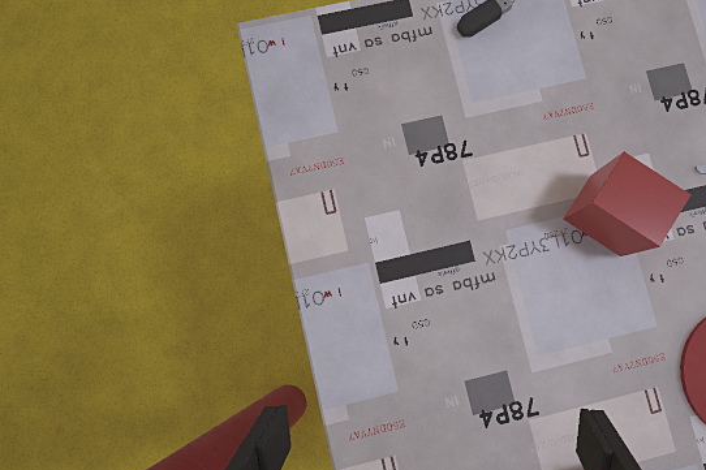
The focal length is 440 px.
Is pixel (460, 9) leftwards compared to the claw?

no

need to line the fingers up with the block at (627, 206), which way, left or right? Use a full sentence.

In this image, the block at (627, 206) sits on the gripper's right.

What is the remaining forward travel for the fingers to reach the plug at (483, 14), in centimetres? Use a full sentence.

Counting only the direction the gripper points, the plug at (483, 14) is ahead of the jaw tips by 26.2 centimetres.

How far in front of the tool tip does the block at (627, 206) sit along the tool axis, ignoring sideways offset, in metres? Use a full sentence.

Projected onto the approach axis, the distance from the fingertips to the block at (627, 206) comes to 0.180 metres.

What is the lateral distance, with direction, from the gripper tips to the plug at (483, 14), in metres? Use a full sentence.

Laterally, the plug at (483, 14) lies away from the gripper tips by 0.035 metres to the right.

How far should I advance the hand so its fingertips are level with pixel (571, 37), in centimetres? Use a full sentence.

Only counting the approach direction, pixel (571, 37) is forward of the fingertip plane by 27.4 centimetres.

